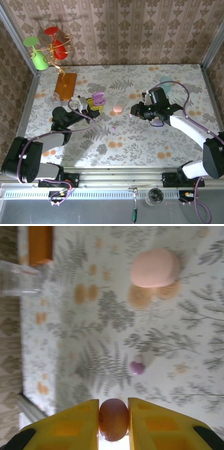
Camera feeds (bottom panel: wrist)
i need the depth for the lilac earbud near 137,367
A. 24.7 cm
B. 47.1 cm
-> A.
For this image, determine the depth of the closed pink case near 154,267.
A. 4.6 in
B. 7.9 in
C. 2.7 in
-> B.
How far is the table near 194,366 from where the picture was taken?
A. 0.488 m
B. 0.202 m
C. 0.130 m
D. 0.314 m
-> B.
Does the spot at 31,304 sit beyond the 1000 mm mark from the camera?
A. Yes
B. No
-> B.
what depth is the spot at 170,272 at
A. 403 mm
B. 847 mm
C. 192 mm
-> C.
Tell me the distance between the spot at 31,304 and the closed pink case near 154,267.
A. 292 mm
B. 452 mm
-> B.
